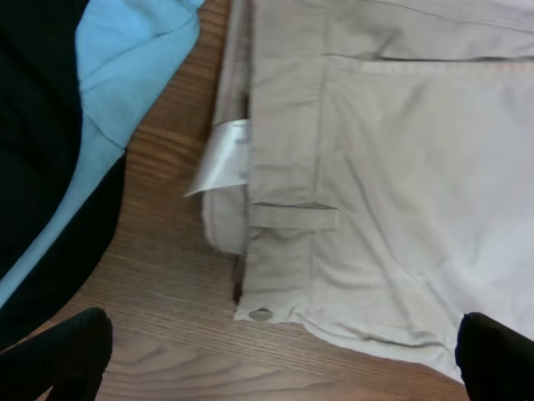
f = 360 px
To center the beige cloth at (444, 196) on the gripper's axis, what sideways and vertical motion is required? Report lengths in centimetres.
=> Right by 12.0 centimetres and down by 4.5 centimetres.
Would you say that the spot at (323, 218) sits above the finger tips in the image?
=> Yes.
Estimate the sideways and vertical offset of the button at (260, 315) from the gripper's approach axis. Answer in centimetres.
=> Left by 2.0 centimetres and down by 12.7 centimetres.
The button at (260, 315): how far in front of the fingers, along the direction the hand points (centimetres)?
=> About 13.8 centimetres.
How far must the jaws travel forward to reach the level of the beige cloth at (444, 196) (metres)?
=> About 0.178 metres.
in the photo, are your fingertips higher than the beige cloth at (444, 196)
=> No.
